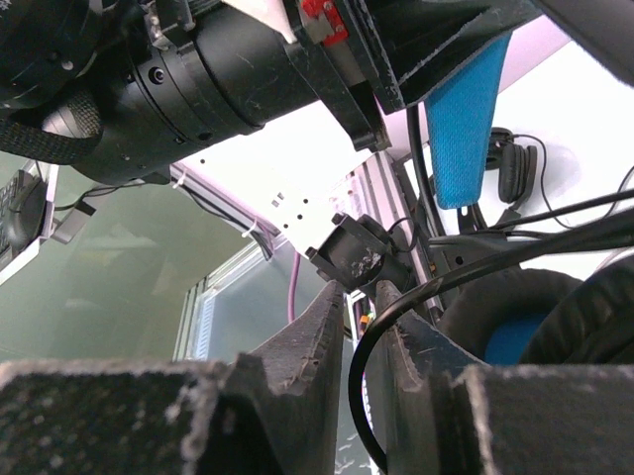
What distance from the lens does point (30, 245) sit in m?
0.59

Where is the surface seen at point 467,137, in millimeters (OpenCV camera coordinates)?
(76, -51, 209)

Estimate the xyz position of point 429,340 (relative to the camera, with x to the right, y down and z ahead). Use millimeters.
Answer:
(24, 22, 88)

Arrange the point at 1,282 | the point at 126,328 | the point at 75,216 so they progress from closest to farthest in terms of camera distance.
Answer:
the point at 1,282
the point at 75,216
the point at 126,328

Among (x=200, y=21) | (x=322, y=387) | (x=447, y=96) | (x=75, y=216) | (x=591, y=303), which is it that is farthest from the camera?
(x=75, y=216)

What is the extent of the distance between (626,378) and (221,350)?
82.6 cm

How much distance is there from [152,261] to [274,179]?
954mm

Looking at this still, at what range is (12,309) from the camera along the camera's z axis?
4.306 feet

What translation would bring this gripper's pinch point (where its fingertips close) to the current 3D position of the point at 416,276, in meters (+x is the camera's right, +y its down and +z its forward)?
(0.117, 0.033, 0.403)

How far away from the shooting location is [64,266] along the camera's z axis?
50.05 inches

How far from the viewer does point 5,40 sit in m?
0.13

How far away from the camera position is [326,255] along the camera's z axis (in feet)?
1.56

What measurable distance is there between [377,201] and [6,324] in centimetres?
122.9

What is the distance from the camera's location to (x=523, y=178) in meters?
0.45

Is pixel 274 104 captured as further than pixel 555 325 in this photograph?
Yes

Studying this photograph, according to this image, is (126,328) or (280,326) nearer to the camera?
(280,326)

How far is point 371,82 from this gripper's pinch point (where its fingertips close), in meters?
0.08

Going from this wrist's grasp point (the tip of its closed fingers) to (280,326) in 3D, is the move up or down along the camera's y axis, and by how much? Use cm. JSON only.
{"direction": "down", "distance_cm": 12.9}

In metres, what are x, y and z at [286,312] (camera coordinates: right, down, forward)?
(-0.048, 0.126, 0.728)

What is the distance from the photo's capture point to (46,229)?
59.3cm

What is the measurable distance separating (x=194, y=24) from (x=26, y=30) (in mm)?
47

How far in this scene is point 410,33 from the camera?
6.44 inches

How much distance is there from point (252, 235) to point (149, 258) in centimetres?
57.9

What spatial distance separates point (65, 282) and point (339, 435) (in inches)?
43.14

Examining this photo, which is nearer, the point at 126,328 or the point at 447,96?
the point at 447,96

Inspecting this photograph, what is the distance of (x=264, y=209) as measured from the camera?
0.48 meters

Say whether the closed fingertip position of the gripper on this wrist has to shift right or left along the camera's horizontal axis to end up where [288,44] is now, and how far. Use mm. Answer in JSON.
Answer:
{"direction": "left", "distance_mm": 23}
